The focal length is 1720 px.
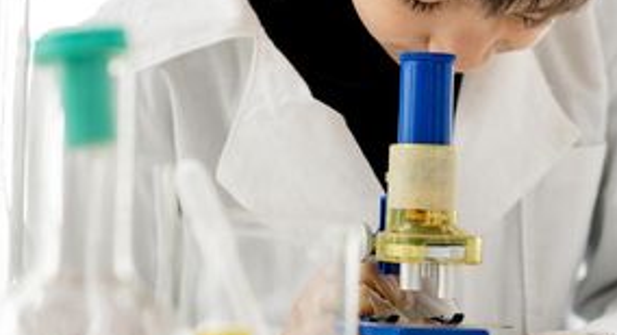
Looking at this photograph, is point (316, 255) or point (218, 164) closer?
point (316, 255)

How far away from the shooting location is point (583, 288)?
1.66 m

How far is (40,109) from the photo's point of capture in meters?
0.76

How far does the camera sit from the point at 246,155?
4.75 ft

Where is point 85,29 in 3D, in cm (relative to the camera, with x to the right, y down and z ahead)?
(-9, -6, 71)

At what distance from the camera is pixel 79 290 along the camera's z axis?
733mm

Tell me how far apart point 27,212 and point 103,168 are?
36 centimetres

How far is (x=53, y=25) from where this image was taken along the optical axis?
2.34 meters

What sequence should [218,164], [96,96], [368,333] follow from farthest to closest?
[218,164], [368,333], [96,96]

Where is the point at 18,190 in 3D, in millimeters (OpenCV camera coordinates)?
(-181, 14, 1086)

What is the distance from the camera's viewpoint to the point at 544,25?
4.26 feet

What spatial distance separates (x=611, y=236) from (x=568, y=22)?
0.21 metres

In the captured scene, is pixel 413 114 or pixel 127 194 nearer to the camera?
pixel 127 194

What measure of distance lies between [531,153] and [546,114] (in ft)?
0.14

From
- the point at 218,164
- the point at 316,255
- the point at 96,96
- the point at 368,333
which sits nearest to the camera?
the point at 96,96

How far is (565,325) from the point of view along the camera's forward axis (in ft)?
5.35

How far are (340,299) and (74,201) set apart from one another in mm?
159

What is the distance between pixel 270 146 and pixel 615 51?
0.38m

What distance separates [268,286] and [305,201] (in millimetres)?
629

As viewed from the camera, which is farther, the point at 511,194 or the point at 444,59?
the point at 511,194

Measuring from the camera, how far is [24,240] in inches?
42.6

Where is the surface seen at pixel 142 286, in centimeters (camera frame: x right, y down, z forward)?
(-7, 5, 75)

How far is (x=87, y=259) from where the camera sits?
0.73m
